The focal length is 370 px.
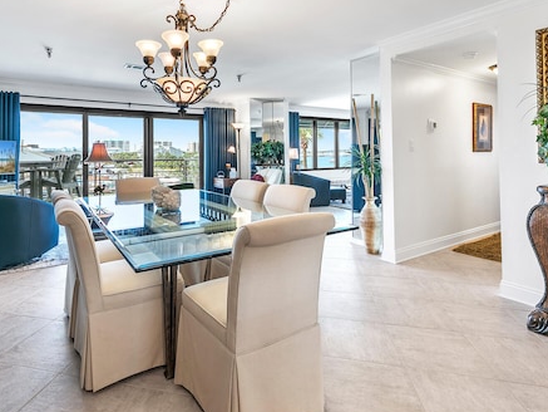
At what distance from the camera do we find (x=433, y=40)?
3.73 m

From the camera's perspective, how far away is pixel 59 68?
15.1 feet

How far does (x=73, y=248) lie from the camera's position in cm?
177

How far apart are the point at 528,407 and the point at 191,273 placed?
1.99 metres

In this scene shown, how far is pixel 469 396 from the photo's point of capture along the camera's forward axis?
6.20ft

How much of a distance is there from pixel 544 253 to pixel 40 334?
330 centimetres

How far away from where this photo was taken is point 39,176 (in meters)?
5.65

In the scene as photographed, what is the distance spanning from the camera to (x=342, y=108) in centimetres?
901

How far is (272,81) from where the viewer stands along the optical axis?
230 inches

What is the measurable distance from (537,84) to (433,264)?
6.29ft

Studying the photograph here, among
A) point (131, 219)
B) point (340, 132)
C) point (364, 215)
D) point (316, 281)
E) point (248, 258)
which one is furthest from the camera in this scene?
point (340, 132)

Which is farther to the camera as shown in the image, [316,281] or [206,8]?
[206,8]

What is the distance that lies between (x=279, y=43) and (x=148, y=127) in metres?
3.56

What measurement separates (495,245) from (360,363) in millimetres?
3620

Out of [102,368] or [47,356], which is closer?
[102,368]

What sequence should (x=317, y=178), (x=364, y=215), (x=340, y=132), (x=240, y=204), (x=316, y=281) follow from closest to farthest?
(x=316, y=281) → (x=240, y=204) → (x=364, y=215) → (x=317, y=178) → (x=340, y=132)

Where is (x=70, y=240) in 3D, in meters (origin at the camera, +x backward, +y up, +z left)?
(-1.77, -0.17, 1.02)

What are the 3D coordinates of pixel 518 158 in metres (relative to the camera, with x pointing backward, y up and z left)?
(-3.19, 0.37, -1.90)

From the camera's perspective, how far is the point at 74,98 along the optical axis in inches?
225

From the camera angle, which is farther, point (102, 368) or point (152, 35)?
point (152, 35)

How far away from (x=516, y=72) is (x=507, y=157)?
66cm

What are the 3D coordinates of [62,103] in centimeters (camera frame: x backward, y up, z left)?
(-566, 163, 339)

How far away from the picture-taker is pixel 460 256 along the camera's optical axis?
4490 mm
